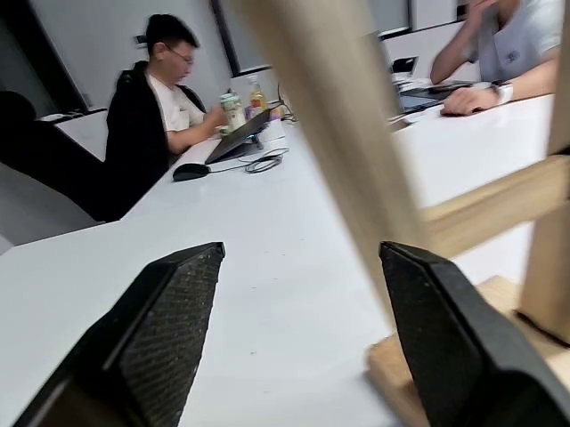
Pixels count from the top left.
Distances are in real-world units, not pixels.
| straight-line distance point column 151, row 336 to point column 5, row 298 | 0.57 meters |
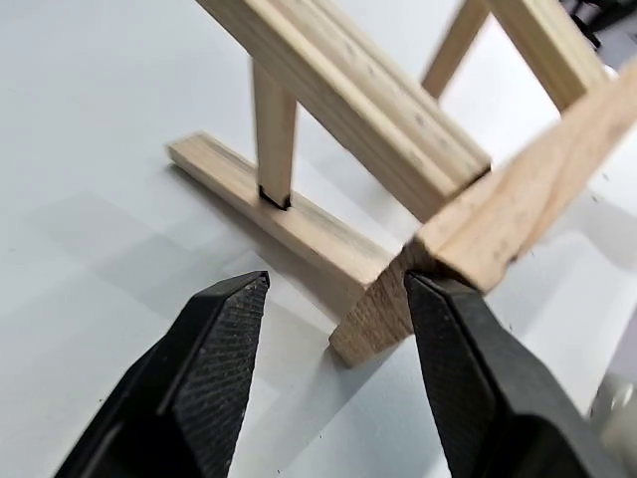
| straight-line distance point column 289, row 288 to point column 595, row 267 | 0.27 meters |
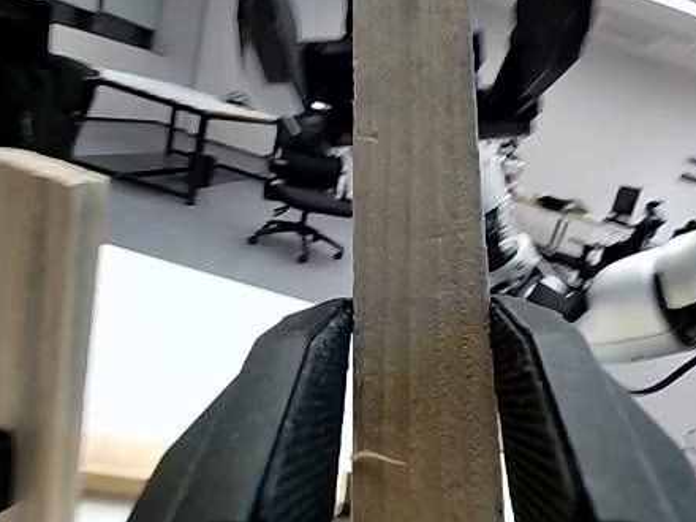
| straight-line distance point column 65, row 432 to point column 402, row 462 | 0.14 meters |
